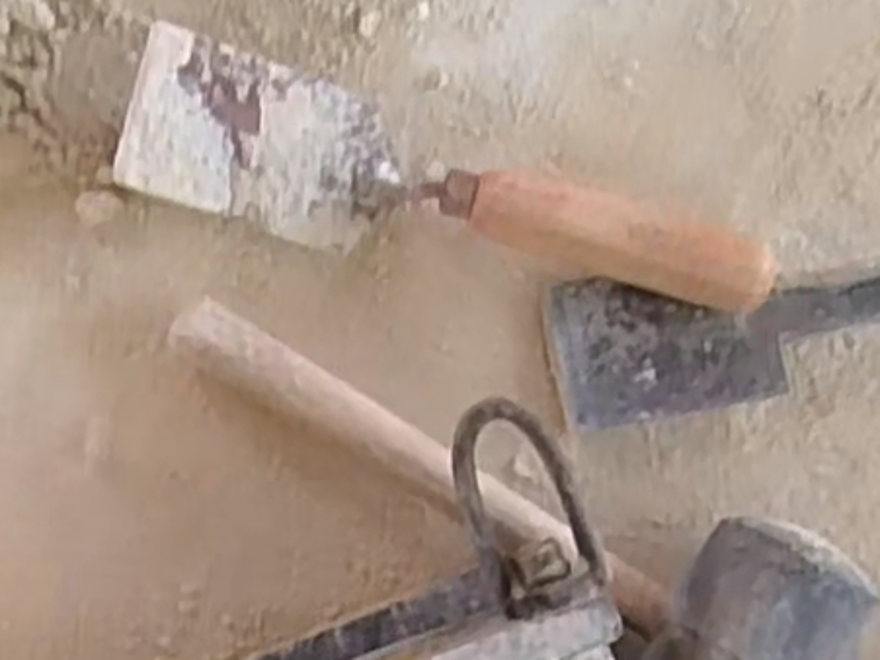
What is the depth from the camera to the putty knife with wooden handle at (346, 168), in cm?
52.9
